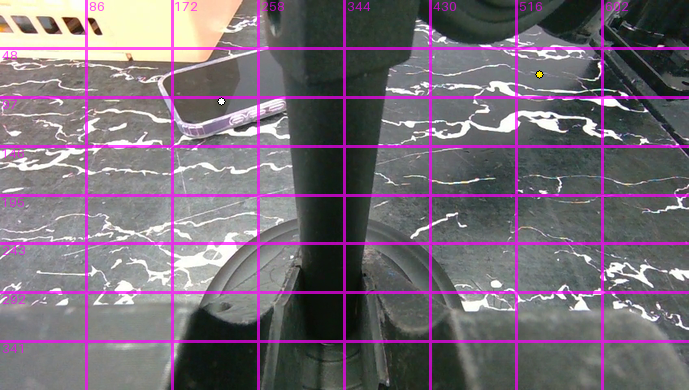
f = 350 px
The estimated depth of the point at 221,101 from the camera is 24 cm.
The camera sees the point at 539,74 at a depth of 29 cm.
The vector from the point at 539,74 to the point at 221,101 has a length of 25 cm.
